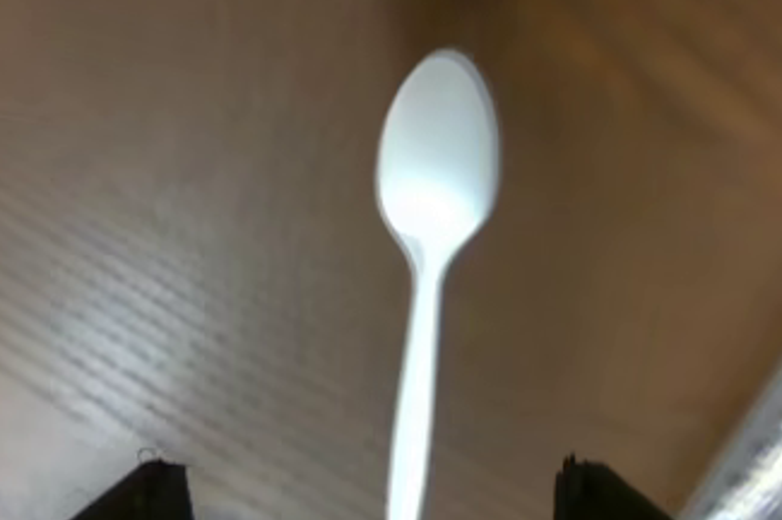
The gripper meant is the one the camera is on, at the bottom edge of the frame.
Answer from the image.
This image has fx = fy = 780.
required lateral move for the white spoon at (436, 176) = Right
the white spoon at (436, 176) axial distance ahead of gripper = 158 mm
